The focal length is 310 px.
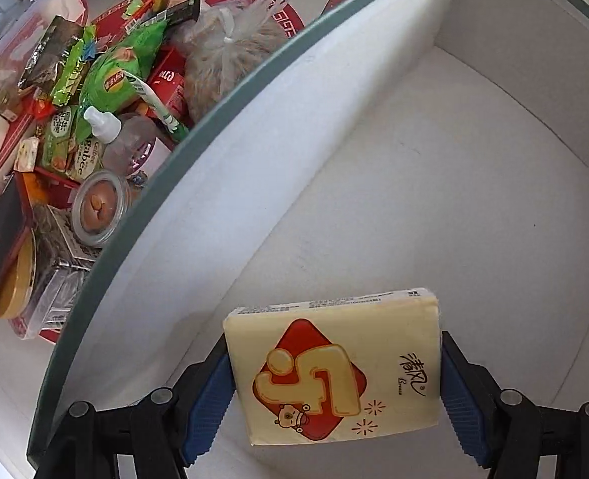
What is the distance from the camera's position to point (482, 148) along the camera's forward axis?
0.155m

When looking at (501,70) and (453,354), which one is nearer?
(453,354)

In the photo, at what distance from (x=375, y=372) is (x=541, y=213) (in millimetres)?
146

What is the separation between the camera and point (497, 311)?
0.136 m

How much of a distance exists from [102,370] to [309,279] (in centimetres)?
10.2

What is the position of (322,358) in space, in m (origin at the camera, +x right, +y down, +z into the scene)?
(0.008, 0.038, 0.094)

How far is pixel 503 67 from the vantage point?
13.2 centimetres

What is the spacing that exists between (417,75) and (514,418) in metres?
0.192

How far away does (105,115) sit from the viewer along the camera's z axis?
10.61 inches

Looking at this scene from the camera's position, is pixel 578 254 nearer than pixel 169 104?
Yes

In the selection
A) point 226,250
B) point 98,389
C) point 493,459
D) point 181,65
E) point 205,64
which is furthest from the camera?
point 181,65

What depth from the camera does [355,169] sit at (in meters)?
0.159

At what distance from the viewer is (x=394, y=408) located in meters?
0.091

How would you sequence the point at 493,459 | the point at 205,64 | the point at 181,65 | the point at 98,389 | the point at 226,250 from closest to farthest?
1. the point at 493,459
2. the point at 98,389
3. the point at 226,250
4. the point at 205,64
5. the point at 181,65

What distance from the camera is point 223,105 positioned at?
0.212 ft

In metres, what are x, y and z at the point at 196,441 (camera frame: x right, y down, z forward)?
(-0.028, 0.053, 0.067)

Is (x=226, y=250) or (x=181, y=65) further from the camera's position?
(x=181, y=65)

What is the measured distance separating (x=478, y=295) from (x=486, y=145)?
9.1cm

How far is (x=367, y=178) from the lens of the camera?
0.157 metres

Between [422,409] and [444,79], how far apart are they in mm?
191

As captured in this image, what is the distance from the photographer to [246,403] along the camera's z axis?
9.7 cm

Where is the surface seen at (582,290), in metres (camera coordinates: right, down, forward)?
(0.182, 0.031, 0.131)

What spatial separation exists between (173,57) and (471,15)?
405 millimetres
